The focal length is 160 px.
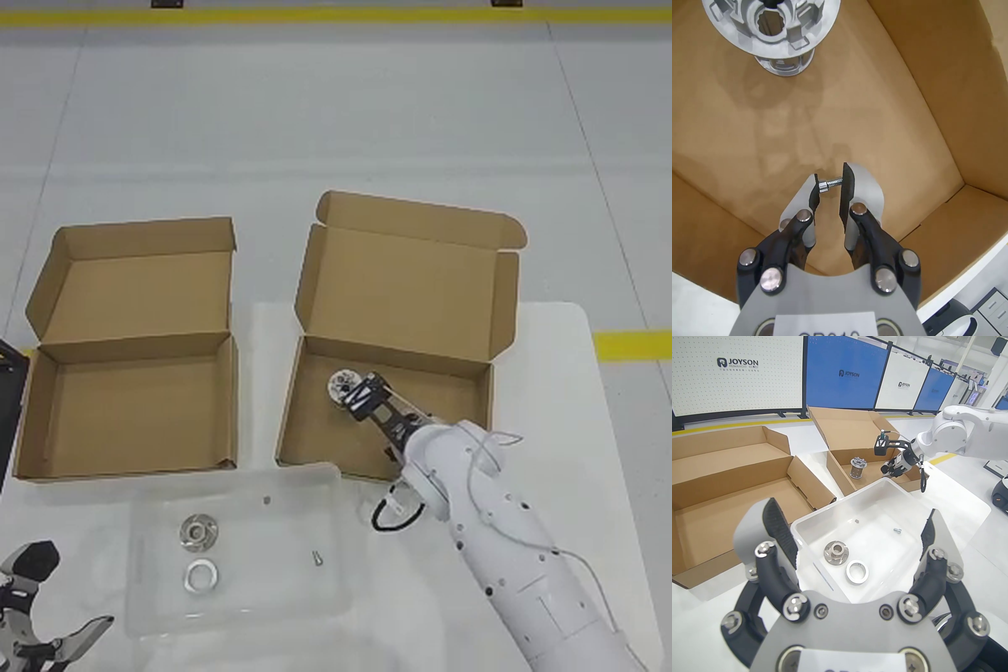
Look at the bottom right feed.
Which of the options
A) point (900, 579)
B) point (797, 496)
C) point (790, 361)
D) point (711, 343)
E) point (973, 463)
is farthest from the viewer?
point (973, 463)

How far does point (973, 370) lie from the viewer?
120.88 inches

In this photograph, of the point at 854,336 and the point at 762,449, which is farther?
the point at 854,336

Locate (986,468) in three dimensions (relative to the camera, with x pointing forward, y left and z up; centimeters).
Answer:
(226.1, -230.6, 55.9)

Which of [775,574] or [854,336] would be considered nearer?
[775,574]

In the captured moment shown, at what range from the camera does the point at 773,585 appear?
0.074 meters

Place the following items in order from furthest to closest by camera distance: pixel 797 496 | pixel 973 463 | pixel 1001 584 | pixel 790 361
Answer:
1. pixel 973 463
2. pixel 790 361
3. pixel 1001 584
4. pixel 797 496

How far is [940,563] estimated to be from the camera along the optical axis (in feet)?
0.251

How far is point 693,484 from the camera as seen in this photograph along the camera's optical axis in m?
0.355

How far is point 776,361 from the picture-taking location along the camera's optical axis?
141.9cm

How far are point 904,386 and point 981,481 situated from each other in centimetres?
188.7

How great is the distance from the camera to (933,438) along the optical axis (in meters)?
0.355

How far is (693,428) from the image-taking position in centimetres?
142.9

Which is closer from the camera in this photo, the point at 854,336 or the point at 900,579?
the point at 900,579

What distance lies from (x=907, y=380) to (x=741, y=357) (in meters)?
2.326

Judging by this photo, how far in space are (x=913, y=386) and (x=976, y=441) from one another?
9.790 feet

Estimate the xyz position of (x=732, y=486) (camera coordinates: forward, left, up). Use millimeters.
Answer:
(418, 286, 46)

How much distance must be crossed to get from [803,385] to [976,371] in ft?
13.443

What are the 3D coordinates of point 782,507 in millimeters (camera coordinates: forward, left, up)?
(427, 155, -10)

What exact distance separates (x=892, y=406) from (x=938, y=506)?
2666mm

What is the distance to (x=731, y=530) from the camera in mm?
360

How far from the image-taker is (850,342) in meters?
1.593

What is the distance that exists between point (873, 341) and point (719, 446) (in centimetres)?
252.0
